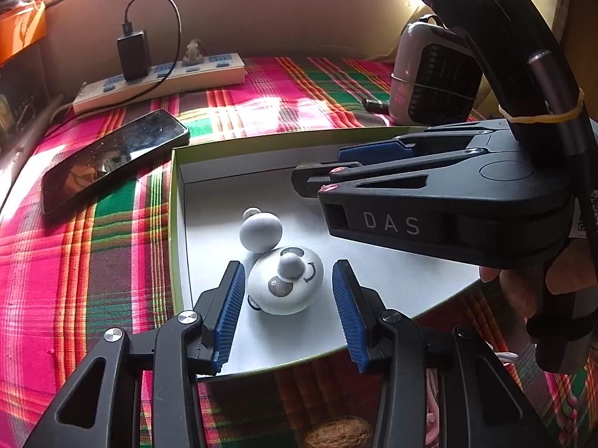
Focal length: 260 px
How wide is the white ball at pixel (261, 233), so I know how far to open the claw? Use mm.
Probably around 24 mm.
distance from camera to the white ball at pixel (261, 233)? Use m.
0.145 m or so.
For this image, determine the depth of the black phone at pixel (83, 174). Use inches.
7.0 in from the camera.
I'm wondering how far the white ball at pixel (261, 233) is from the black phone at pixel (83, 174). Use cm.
Best guess: 17.6 cm.
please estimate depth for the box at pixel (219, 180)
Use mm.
I'd estimate 195 mm.
